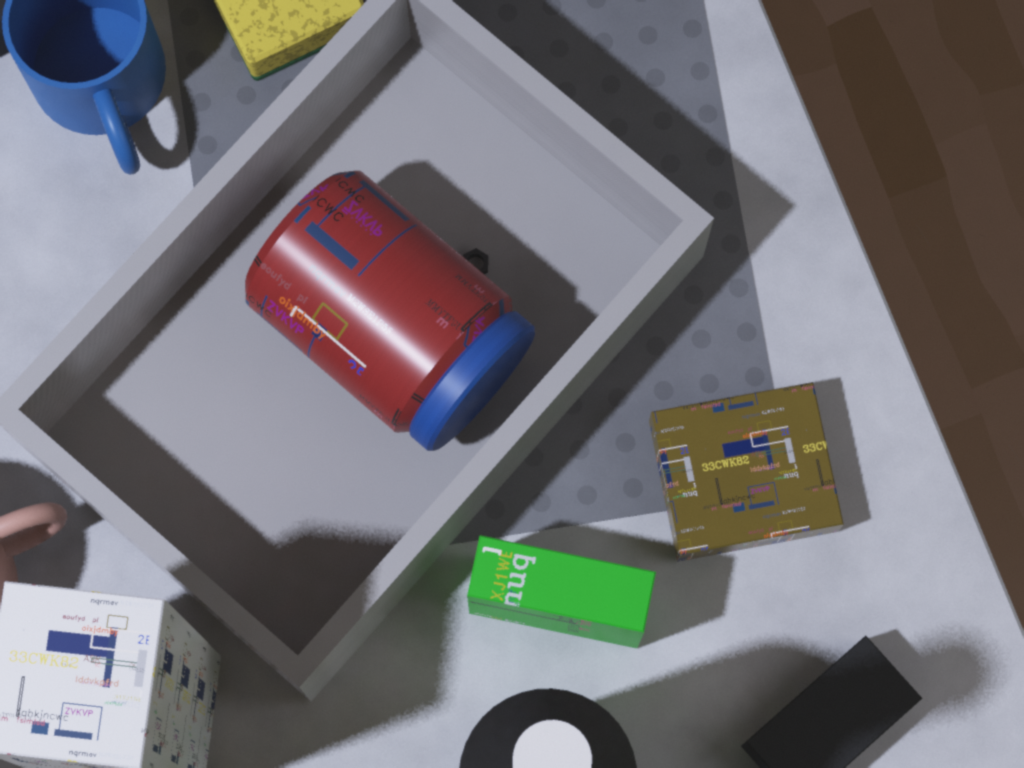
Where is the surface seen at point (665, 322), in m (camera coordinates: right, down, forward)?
(0.078, -0.031, 1.377)

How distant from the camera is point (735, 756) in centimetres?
133.3

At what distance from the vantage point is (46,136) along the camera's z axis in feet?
4.584

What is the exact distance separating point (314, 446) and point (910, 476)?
0.983 feet

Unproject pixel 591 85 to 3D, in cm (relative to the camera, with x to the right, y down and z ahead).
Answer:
(4.1, -15.4, 140.2)

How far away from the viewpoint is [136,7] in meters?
1.375

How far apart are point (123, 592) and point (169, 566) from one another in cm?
8.2

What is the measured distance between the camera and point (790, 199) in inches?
54.76

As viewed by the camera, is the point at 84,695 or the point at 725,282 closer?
the point at 84,695

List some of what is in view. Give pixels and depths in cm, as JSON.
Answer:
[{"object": "jar", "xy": [387, 309], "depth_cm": 128.6}, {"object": "mug", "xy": [88, 55], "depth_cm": 140.2}]

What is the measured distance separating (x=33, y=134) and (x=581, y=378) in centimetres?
31.7

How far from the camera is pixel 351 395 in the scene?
1.366 m

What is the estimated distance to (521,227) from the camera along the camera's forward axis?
1.384 m

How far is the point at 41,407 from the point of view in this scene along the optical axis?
4.335 ft

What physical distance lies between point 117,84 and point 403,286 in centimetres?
18.1

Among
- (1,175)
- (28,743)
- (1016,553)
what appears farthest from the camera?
(1016,553)

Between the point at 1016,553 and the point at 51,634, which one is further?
the point at 1016,553

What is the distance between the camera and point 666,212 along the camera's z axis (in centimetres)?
132.1
